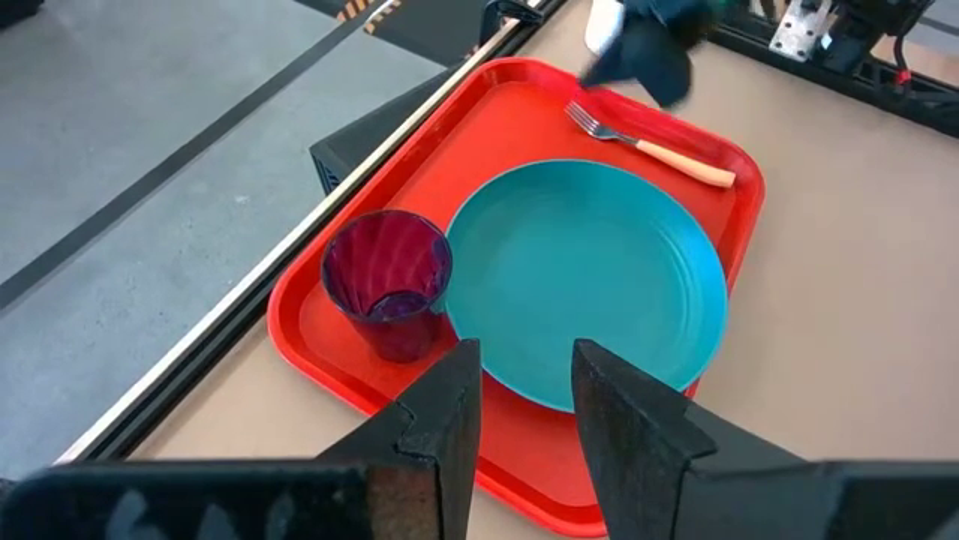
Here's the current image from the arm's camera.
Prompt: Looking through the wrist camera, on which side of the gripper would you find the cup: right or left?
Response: left

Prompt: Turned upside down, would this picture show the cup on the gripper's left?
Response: no

